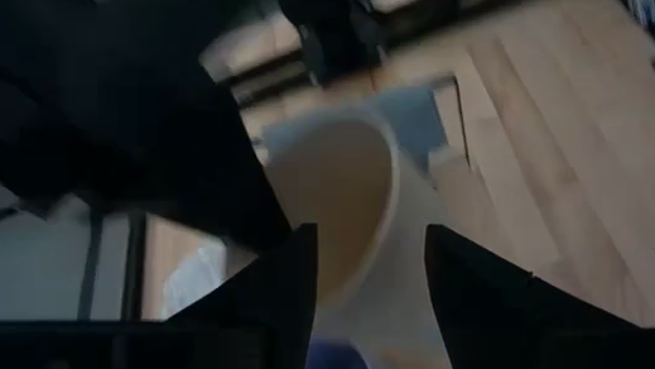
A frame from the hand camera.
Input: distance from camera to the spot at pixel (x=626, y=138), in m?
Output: 0.439 m, roughly.
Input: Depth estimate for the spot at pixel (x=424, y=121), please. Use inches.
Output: Around 13.7 in.
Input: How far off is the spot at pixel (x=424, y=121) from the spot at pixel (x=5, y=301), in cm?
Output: Close to 239.2 cm.
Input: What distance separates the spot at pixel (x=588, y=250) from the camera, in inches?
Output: It's about 15.9 in away.
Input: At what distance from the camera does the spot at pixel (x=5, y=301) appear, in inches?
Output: Around 78.7 in.
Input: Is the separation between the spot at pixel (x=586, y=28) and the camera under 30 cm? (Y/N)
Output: N
